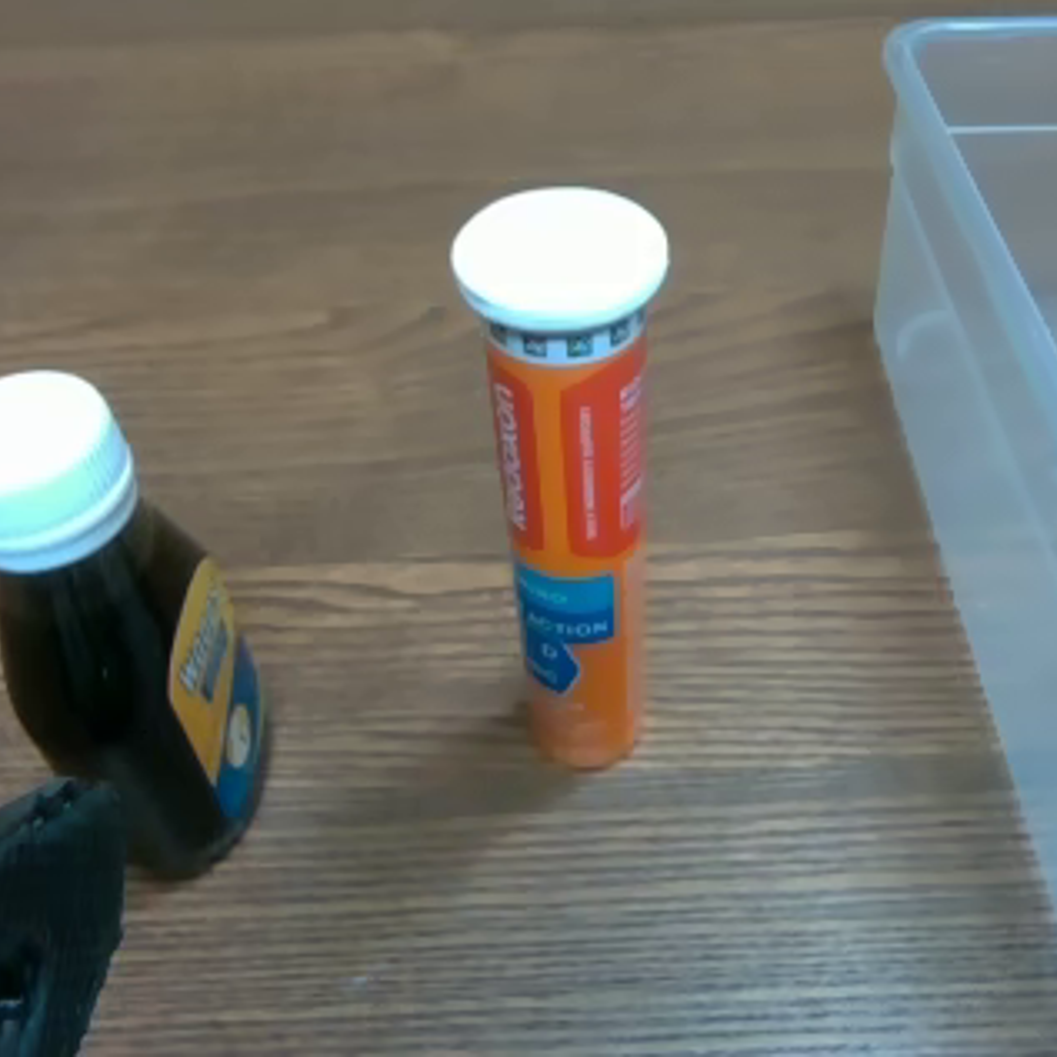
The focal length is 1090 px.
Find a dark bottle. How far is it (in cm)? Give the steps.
Location: (135, 685)
Edges: (4, 662), (218, 578)
Apparent span = sqrt((218 - 4)**2 + (662 - 578)**2) = 230 px
Physical span ~ 4.2 cm
Depth = focal length * physical span / apparent span = 1090 * 4.2 / 230 = 19.9 cm
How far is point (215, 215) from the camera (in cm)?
43.4
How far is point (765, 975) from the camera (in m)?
0.221
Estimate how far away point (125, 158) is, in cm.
46.8
